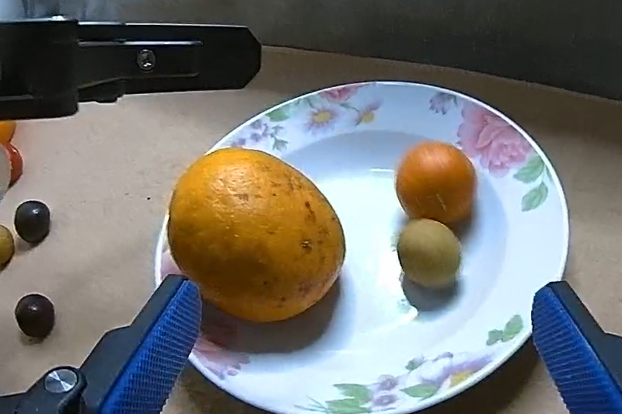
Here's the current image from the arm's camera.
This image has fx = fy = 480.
Suppose a gust pushed the small yellow fruit @ (x=430, y=252) leftward in the camera's view. Would that bring it nearer to the brownish-yellow round fruit @ (x=253, y=231) side to side?
Options: yes | no
Answer: yes
If this photo were rotated 90 degrees counterclockwise, would the small yellow fruit @ (x=430, y=252) end up nearer the bottom or top?
Options: bottom | top
Answer: top
When passing the orange @ (x=435, y=182) over to the brownish-yellow round fruit @ (x=253, y=231), does the object travel leftward in the photo?
Options: no | yes
Answer: yes
If objects were handed over in order from the top of the image to the bottom, which of the orange @ (x=435, y=182) or the small yellow fruit @ (x=430, y=252) would be handed over first?
Options: the orange | the small yellow fruit
Answer: the orange
